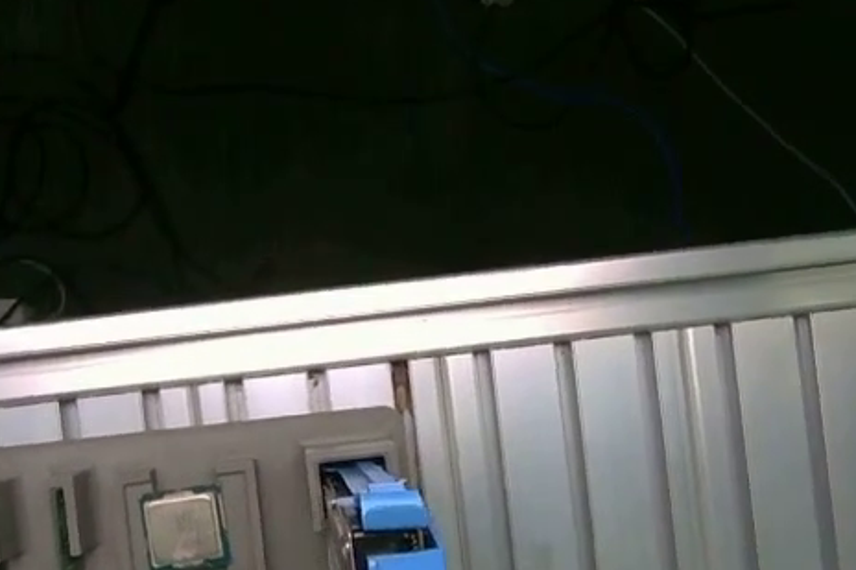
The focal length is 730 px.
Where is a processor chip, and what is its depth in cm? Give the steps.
Location: (183, 519)
Edge pixels: (179, 491), (190, 569)
Span in pixels = sqrt((190 - 179)^2 + (569 - 491)^2) = 79 px
Physical span ≈ 3.6 cm
Depth = focal length * physical span / span in pixels = 730 * 3.6 / 79 = 33.3 cm
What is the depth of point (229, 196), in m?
1.185
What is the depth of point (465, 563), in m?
0.353
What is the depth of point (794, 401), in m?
0.355
